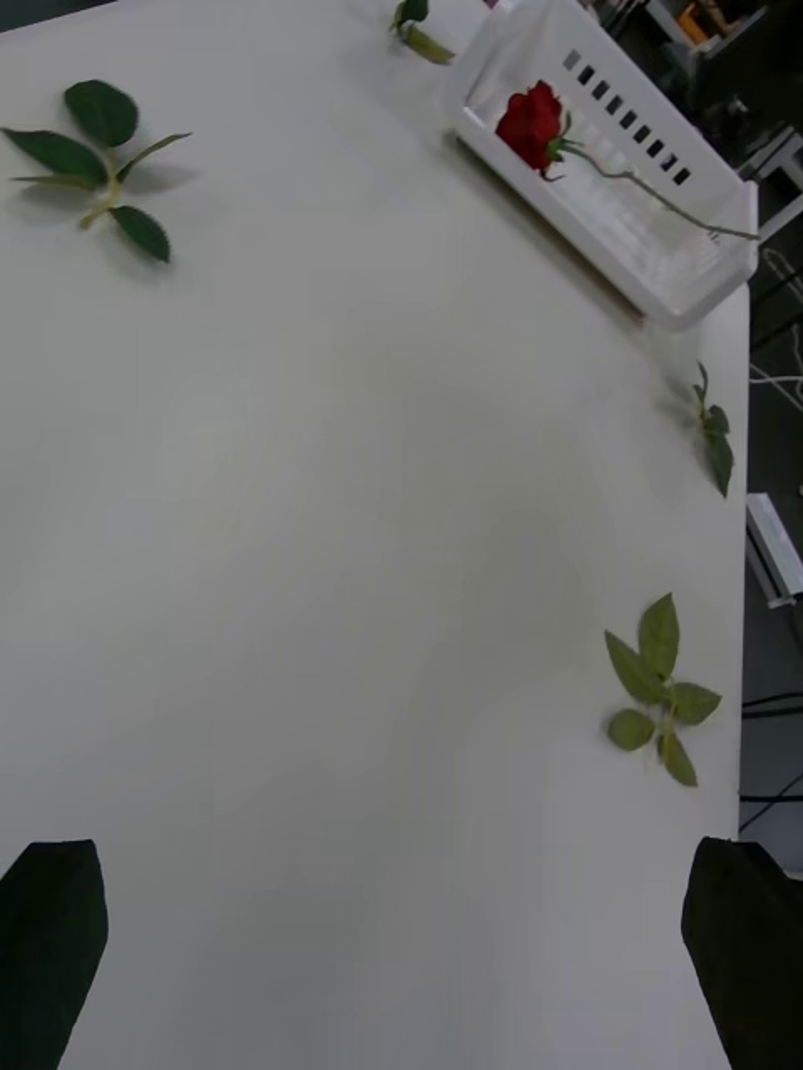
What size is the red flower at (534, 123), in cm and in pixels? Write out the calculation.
Real size ≈ 6.9 cm
Endpoints: (520, 154), (551, 88)
Size in the image = √((551 - 520)² + (154 - 88)²) = 73 px
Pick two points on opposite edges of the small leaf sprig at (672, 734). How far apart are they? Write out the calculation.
Real size ≈ 10.6 cm
Endpoints: (631, 649), (697, 784)
Size in the image = √((697 - 631)² + (784 - 649)²) = 150 px
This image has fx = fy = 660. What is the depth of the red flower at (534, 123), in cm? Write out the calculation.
Depth = focal length · real size / size in the image = 660 · 6.9 / 73 = 62.4 cm
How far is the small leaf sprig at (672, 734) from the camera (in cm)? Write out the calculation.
Depth = focal length · real size / size in the image = 660 · 10.6 / 150 = 46.6 cm
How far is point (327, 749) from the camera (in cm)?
33.3
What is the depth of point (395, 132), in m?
0.636
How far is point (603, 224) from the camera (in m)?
0.796
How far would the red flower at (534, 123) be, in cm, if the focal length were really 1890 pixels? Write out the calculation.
Depth = focal length · real size / size in the image = 1890 · 6.9 / 73 = 178.6 cm
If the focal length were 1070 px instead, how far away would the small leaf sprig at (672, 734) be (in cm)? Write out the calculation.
Depth = focal length · real size / size in the image = 1070 · 10.6 / 150 = 75.6 cm
